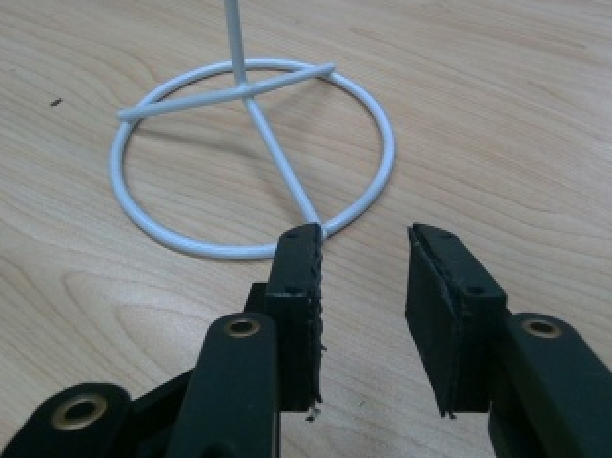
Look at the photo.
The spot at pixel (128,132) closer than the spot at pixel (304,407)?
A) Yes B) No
B)
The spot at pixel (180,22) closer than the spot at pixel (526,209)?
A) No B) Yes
A)
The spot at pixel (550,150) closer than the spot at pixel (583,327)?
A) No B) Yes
A)
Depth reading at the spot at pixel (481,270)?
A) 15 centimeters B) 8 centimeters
B)
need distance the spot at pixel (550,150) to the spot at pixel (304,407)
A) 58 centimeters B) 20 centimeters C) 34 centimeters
B)
